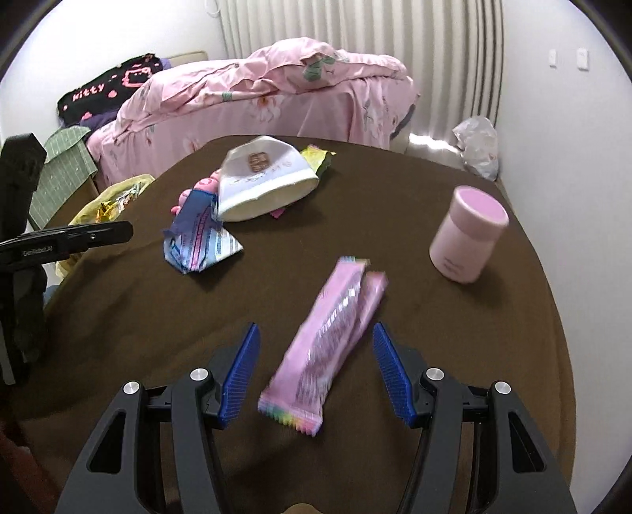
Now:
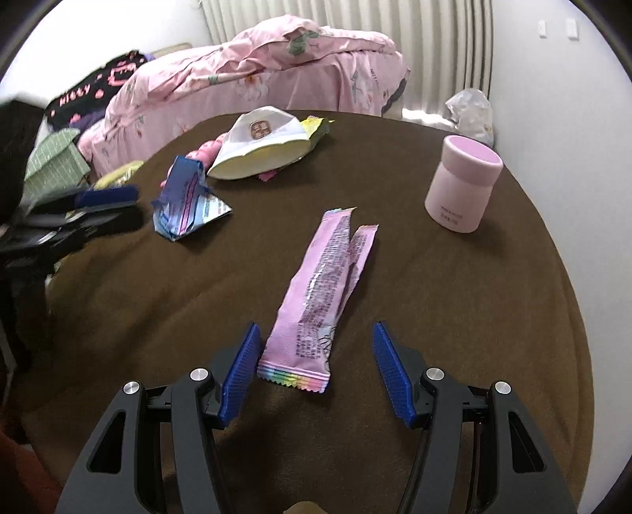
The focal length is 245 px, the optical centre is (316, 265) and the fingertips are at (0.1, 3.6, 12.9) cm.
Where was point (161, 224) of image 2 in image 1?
[172, 254]
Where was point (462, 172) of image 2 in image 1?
[468, 228]
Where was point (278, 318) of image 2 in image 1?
[283, 362]
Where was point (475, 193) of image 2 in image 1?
[478, 247]
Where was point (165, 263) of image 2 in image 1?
[175, 294]
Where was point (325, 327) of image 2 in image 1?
[324, 377]
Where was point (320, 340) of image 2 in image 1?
[318, 388]
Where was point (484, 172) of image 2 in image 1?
[488, 230]
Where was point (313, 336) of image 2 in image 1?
[313, 384]
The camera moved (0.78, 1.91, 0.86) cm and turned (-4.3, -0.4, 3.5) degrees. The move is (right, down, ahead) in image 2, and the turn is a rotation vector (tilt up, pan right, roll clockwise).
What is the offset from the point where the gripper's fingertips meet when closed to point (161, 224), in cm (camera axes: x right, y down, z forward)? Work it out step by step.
In image 1: (172, 254)
Lens distortion: too large to triangulate
Estimated depth: about 17.1 cm
Right of the camera: about -12.8 cm
Down from the camera: about -3.4 cm
Offset = (right, down, depth) - fingertips = (-12.8, -3.4, 17.1) - (0.1, 3.6, 12.9) = (-12.9, -7.0, 4.2) cm
Is that point where the fingertips would close? no
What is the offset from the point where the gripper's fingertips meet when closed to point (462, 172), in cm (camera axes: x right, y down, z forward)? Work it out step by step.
In image 1: (468, 228)
Lens distortion: too large to triangulate
Estimated depth: about 14.1 cm
Right of the camera: about 10.3 cm
Down from the camera: about -6.5 cm
Offset = (right, down, depth) - fingertips = (10.3, -6.5, 14.1) - (0.1, 3.6, 12.9) = (10.2, -10.1, 1.2) cm
Is that point where the fingertips would close? no
